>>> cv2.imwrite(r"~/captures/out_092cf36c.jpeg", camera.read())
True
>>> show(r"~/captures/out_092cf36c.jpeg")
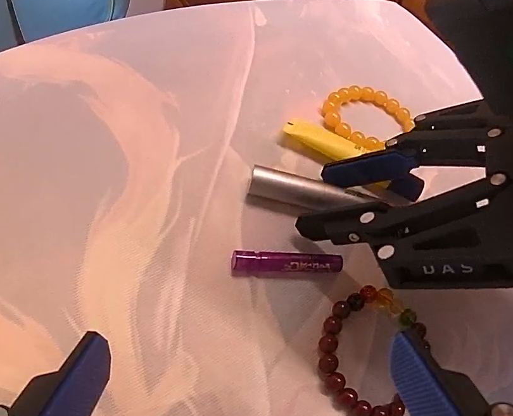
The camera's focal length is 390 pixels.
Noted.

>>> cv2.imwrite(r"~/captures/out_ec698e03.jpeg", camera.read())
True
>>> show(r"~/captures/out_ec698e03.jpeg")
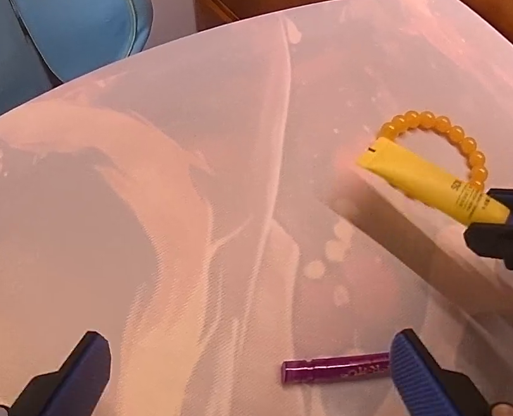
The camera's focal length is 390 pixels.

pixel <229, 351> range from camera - 17.2 centimeters
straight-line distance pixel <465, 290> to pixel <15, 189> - 27.6 centimeters
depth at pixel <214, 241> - 20.0 centimeters
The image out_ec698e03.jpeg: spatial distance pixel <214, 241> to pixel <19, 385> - 13.1 centimeters
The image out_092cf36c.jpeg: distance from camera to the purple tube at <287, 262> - 20.1 centimeters
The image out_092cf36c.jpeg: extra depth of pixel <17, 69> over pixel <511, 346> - 4.0 centimeters
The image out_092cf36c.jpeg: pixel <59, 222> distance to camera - 19.3 centimeters
